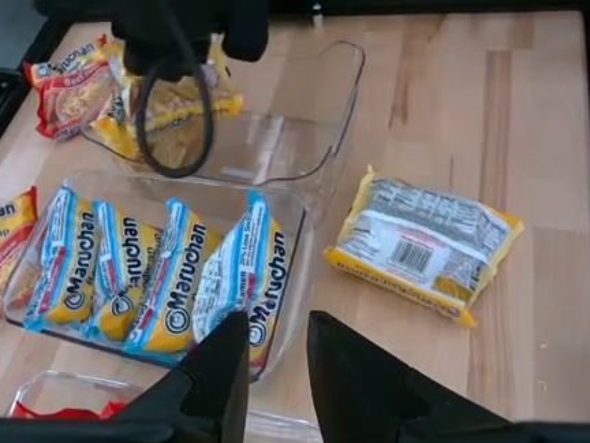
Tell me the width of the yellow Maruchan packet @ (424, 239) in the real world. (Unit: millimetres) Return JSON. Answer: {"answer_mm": 131}
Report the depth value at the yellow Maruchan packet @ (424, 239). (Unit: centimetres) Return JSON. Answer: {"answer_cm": 37.7}
